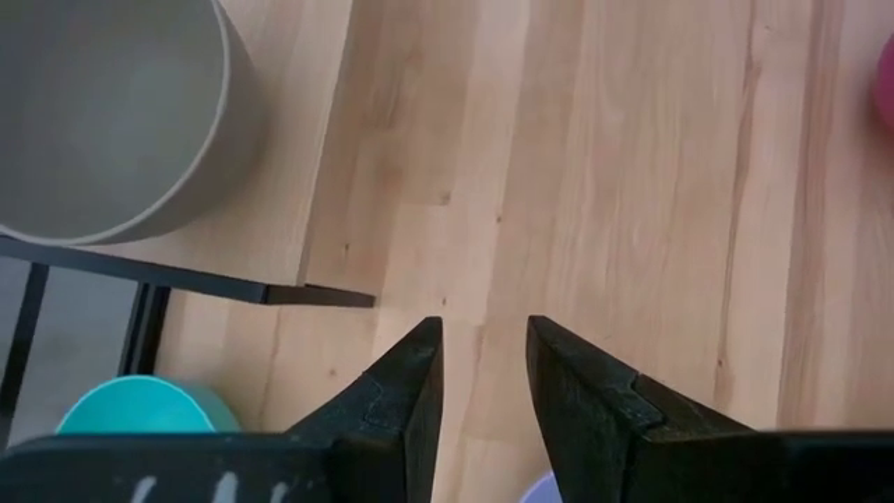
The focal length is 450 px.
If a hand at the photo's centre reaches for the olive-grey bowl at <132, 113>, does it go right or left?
left
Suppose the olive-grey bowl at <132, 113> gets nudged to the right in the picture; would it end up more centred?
yes
